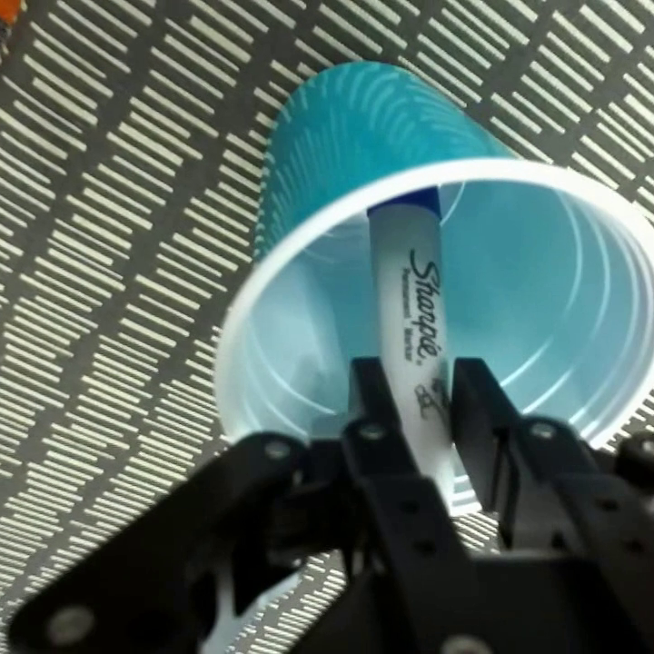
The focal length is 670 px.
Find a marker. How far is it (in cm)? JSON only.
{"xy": [408, 282], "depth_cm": 17.3}
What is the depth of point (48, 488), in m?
0.319
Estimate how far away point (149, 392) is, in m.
0.290
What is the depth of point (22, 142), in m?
0.222
